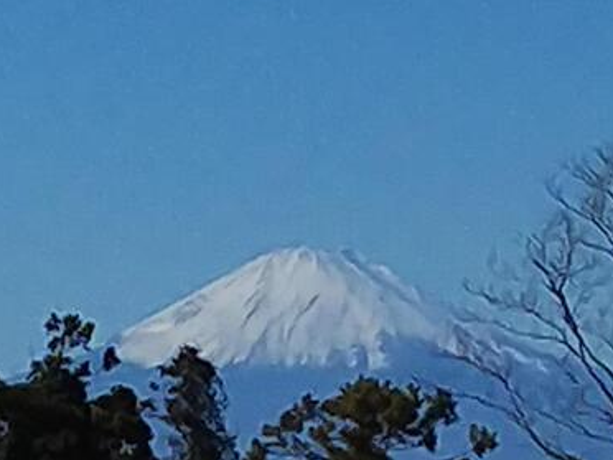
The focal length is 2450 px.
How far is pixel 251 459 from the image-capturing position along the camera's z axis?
5078 centimetres

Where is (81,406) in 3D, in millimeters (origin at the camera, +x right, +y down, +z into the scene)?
(-4513, 3537, 49086)

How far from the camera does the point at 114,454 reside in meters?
49.2

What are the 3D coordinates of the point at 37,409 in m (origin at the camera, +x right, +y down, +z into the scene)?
(-5.21, 3.47, 47.27)

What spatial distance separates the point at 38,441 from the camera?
4697 centimetres

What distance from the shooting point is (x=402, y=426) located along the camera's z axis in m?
50.4

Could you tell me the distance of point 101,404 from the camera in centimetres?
5015

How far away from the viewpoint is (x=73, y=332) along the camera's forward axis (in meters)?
51.2

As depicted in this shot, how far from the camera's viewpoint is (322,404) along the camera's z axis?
5064 cm

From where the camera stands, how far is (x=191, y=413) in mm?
51791

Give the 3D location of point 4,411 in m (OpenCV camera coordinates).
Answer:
(-5.80, 3.47, 46.88)

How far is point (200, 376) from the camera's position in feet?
173
